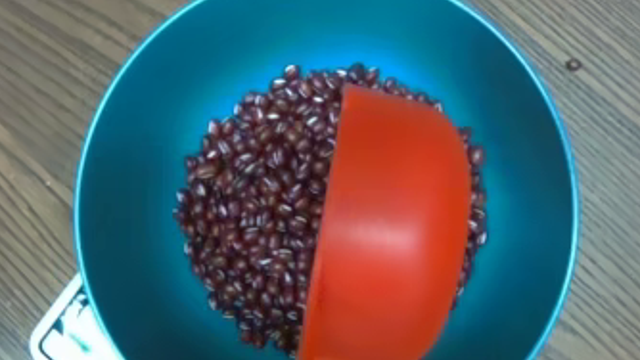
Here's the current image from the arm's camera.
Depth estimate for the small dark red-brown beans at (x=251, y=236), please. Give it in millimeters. 251 millimetres
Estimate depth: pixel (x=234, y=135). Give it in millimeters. 263 millimetres
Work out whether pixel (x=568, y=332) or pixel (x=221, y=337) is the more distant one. pixel (x=568, y=332)
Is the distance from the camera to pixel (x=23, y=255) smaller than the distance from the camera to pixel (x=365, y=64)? no
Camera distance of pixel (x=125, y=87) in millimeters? 215 millimetres
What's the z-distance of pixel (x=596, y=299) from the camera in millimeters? 296 millimetres
